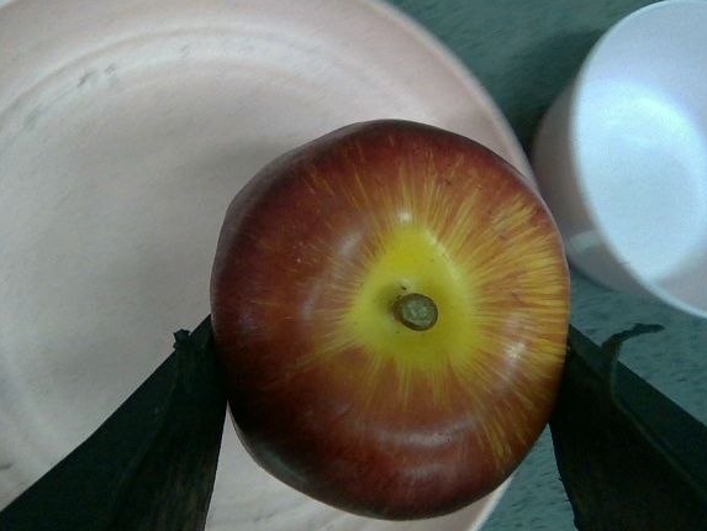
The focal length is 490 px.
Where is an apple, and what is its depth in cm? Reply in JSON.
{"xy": [390, 280], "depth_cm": 8.2}
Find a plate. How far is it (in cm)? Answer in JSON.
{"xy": [121, 91], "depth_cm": 17.3}
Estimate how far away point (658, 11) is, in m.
0.182
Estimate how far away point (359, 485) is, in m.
0.079
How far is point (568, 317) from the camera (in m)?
0.087
